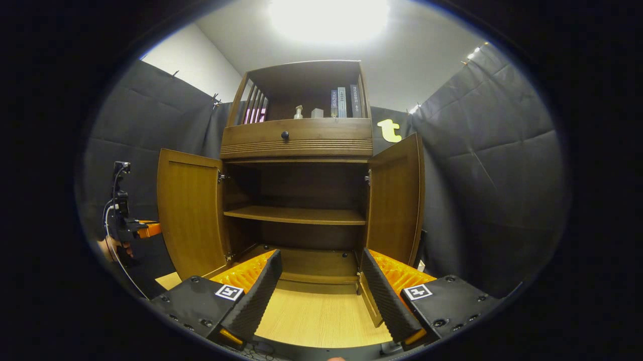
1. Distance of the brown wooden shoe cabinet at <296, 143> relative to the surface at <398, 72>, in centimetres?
172.5
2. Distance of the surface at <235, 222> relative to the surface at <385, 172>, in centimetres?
62.6
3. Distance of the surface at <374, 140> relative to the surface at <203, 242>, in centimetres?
135.0
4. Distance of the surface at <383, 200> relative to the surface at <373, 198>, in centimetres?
8.4
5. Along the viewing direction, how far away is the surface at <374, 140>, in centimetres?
124.5
